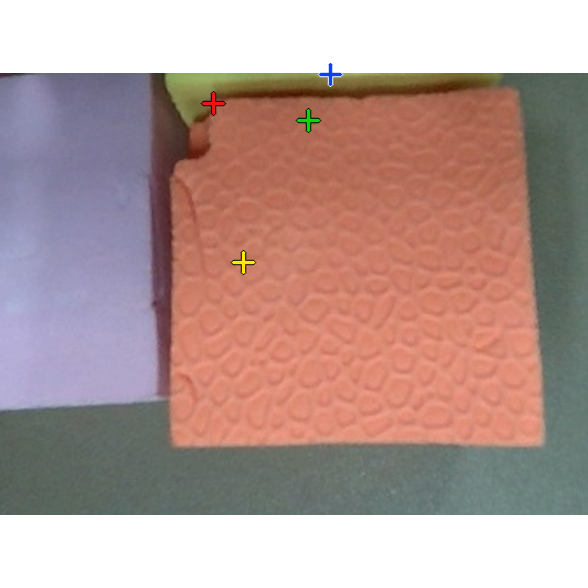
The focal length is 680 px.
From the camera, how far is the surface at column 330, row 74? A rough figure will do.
Approximately 115 millimeters.
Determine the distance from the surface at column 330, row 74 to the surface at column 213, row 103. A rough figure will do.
Around 21 millimeters.
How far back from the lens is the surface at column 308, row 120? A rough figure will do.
It's about 114 millimeters away.
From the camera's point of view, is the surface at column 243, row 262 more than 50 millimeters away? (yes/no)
Yes
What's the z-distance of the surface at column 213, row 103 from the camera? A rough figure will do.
About 116 millimeters from the camera.
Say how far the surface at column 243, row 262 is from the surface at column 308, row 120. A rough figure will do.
I get 27 millimeters.
